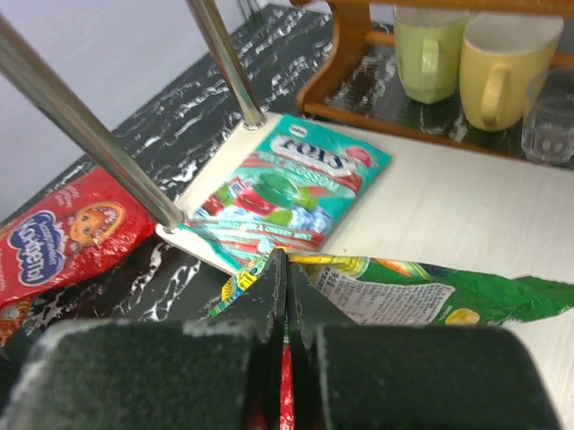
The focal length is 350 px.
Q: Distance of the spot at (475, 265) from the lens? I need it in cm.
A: 26.5
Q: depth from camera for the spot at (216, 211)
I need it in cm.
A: 33.2
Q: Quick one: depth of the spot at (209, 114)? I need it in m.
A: 0.585
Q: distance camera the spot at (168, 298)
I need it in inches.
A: 16.0
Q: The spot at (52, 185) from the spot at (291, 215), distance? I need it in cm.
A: 50.5
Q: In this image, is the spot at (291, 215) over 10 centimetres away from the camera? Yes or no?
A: Yes
